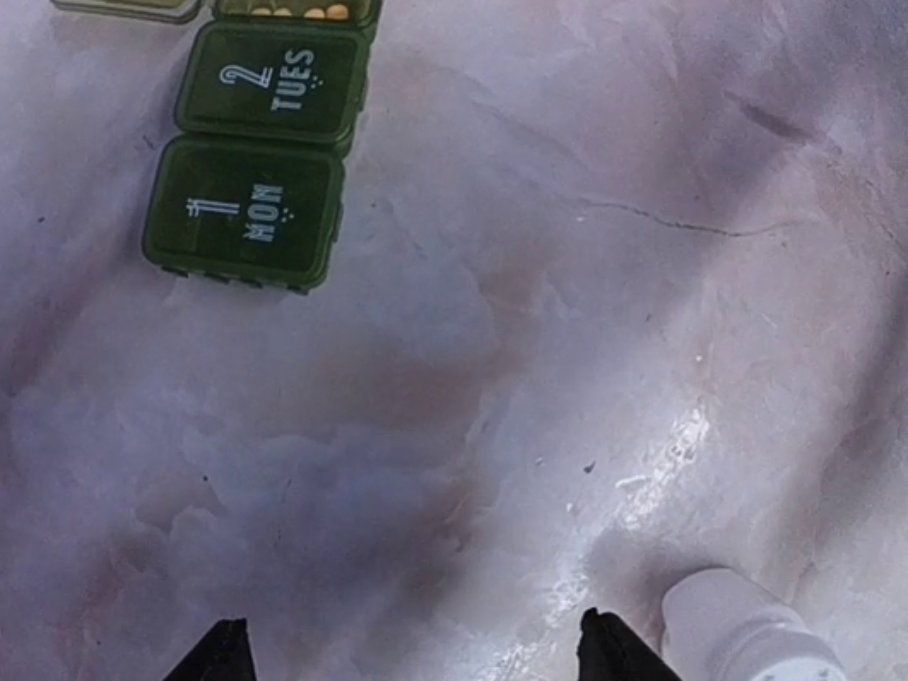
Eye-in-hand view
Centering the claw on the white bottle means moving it 64 mm right and 9 mm down.
